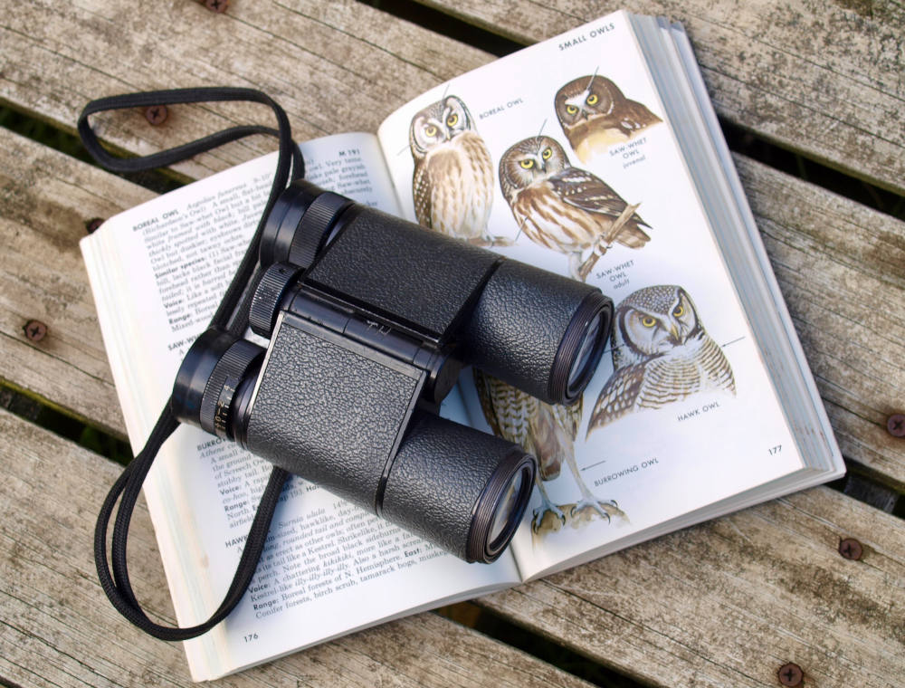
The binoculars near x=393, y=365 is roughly 9.6 cm across.
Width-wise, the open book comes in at 24.6 cm.
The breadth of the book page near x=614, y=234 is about 10.4 cm.
